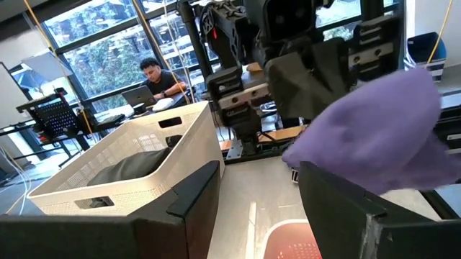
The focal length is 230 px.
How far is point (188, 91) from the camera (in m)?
2.491
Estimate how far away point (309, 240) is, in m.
0.206
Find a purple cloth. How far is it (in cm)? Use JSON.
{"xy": [369, 140], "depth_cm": 11.1}
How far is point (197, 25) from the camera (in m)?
1.004
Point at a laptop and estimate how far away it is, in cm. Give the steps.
Location: (140, 96)
Opposite edges: (127, 102), (151, 94)
Apparent span = sqrt((151 - 127)^2 + (102 - 94)^2) = 25 px
True span: about 26.3 cm
Depth = focal length * true span / apparent span = 230 * 26.3 / 25 = 242.0 cm
